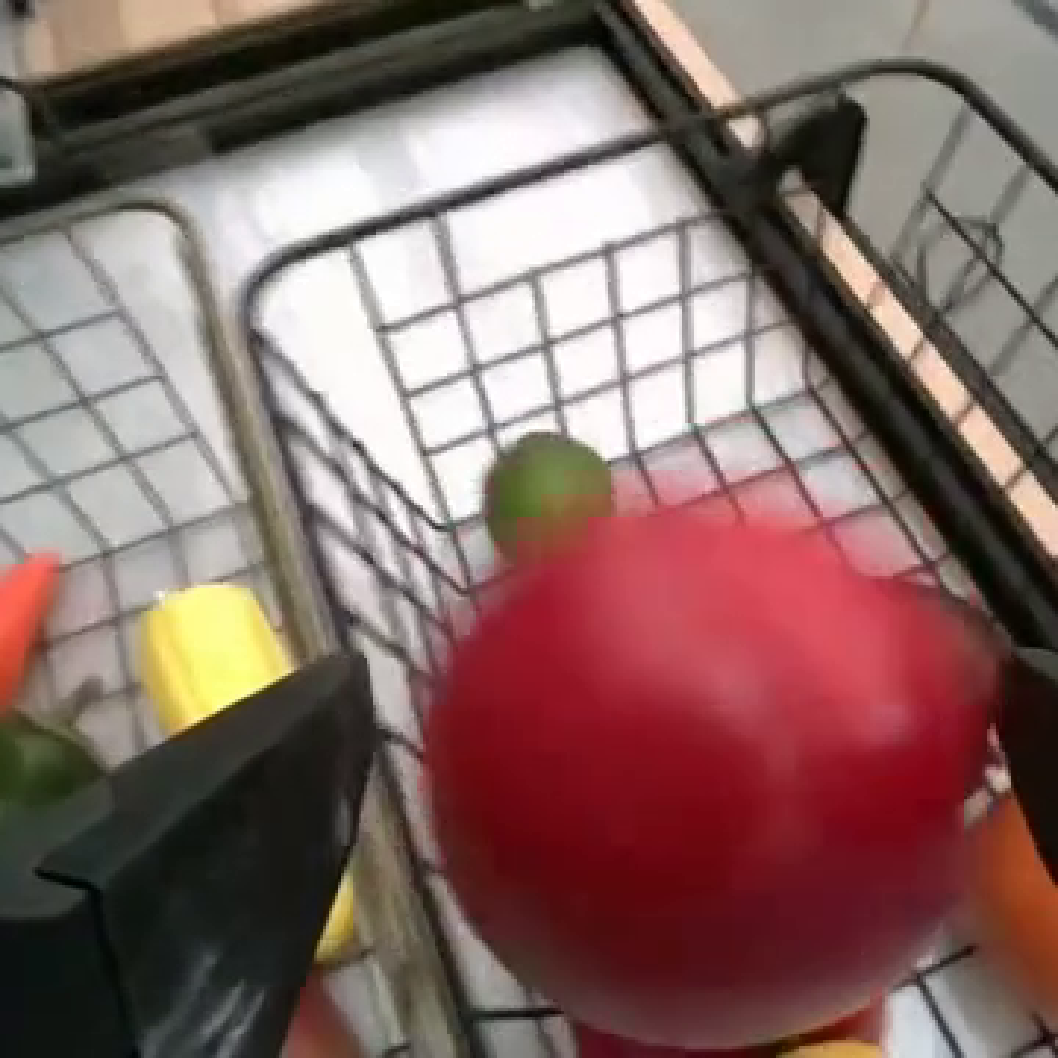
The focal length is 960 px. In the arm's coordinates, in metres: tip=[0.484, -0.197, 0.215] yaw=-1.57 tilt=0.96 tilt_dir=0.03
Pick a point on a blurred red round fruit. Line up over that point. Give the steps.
Blurred red round fruit: at (709, 780)
Where the gripper would land: (680, 695)
Gap right in the picture ≈ 0.001 m
Gap up in the picture ≈ -0.017 m
Picture right, in the arm's axes = (cos(yaw), sin(yaw)) = (cos(-1.57), sin(-1.57)) = (0.001, -1.000)
Picture up, in the arm's axes = (-sin(yaw), cos(yaw)) = (1.000, 0.001)
Move = gap right · picture right + gap up · picture up = 0.001 · (0.001, -1.000) + (-0.017) · (1.000, 0.001) = (-0.017, -0.001) m
Target = tip + move = (0.484, -0.197) + (-0.017, -0.001) = (0.467, -0.198) m
Distance to move = √((-0.017)² + (-0.001)²) = 0.017 m
Lined up to begin with (within 0.02 m)? 0.017 < 0.02, so yes
